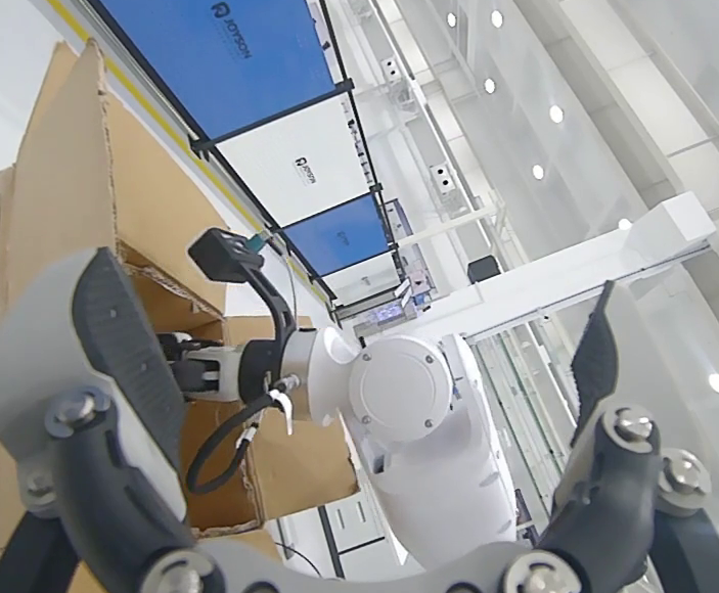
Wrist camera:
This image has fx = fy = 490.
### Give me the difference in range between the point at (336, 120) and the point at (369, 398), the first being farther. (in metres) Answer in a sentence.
How much farther the point at (336, 120) is than the point at (369, 398) from the camera: 3.16m.

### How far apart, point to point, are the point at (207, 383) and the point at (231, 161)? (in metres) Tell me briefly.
Straight-line distance, the point at (207, 383) to the point at (231, 161): 3.40m.

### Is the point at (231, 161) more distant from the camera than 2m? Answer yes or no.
Yes.

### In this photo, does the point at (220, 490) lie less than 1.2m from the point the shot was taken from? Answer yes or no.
Yes.

